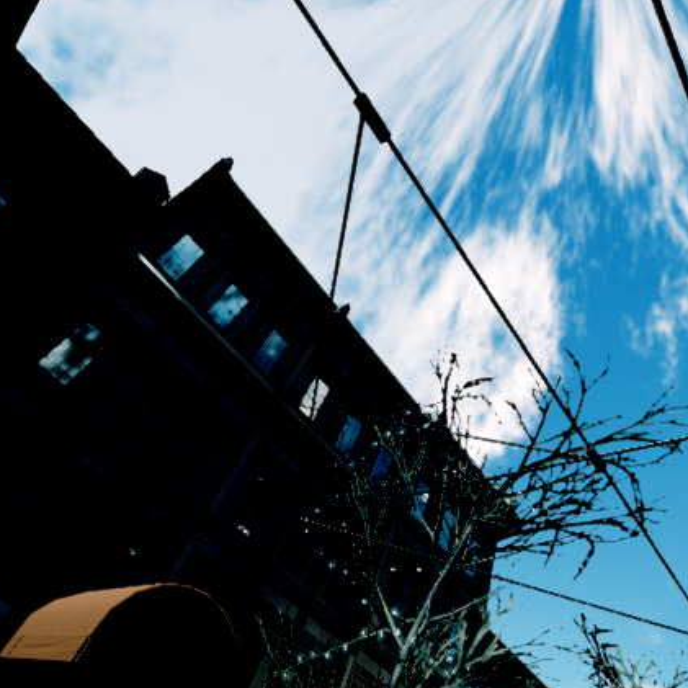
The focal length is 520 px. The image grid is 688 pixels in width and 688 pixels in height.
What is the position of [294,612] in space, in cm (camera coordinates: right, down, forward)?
(-111, 626, 1177)

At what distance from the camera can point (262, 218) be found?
14.7 metres

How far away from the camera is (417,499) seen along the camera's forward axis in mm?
16230

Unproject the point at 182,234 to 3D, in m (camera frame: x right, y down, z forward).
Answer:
(-3.93, -2.64, 13.52)

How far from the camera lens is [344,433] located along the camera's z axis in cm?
1527

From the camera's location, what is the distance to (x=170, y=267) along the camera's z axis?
510 inches

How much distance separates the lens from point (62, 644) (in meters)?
5.65

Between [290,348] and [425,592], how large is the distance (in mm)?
8254

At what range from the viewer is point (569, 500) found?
10107 mm

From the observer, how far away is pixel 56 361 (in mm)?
10262

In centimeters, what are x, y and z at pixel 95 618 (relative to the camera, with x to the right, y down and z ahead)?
(-268, 300, 564)

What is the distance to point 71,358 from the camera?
412 inches

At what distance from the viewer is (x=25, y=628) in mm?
6781
